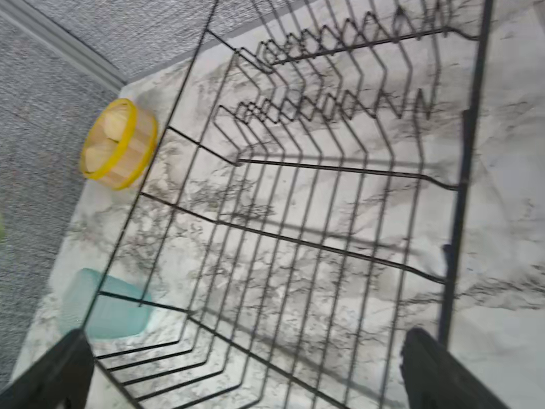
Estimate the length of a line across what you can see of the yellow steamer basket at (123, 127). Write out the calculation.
Actual span ≈ 14.5 cm
Edges: (100, 181), (139, 109)
Span in the image = √((139 - 100)² + (181 - 109)²) = 82 px
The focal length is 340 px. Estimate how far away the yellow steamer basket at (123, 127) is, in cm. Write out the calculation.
Depth = focal length × actual span / span in the image = 340 × 14.5 / 82 = 60.1 cm
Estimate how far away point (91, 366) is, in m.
0.096
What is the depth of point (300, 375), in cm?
31.7
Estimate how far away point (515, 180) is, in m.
0.274
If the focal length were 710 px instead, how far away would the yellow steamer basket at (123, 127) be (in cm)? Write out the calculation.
Depth = focal length × actual span / span in the image = 710 × 14.5 / 82 = 125.5 cm
